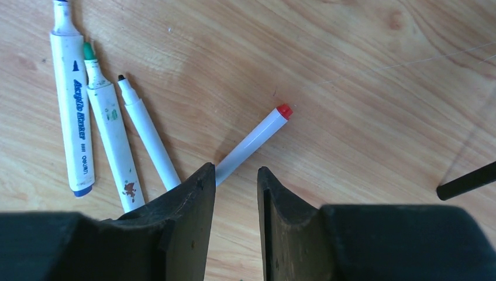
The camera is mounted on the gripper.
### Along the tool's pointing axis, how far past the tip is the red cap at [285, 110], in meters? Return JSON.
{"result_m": 0.020}

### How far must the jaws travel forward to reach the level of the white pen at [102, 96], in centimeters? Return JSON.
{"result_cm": 1.3}

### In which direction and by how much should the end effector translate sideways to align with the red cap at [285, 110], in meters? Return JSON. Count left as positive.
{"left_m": -0.028}

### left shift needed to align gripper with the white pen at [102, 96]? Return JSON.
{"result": true}

